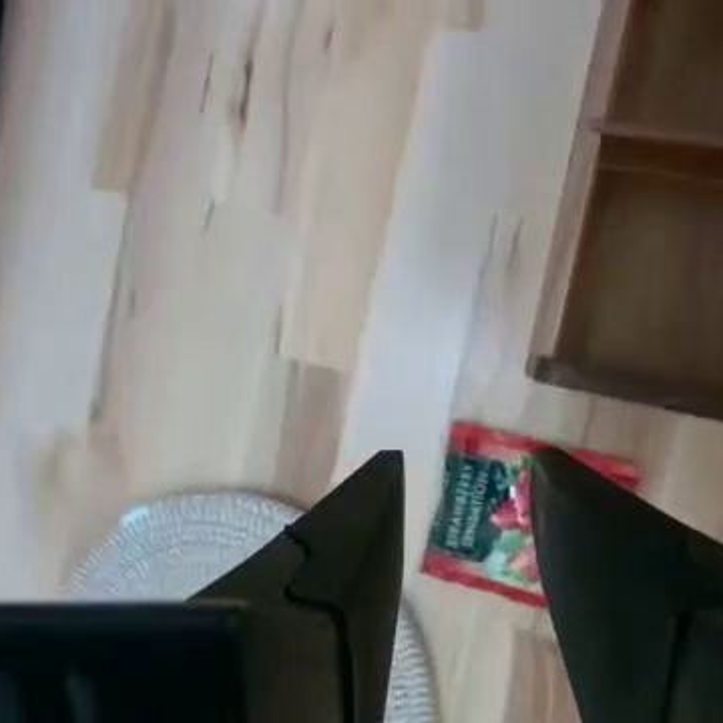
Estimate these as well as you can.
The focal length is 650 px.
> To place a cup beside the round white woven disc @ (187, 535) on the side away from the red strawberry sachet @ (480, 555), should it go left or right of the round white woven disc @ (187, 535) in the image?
left
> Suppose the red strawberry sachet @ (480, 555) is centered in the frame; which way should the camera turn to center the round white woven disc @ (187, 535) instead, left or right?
left
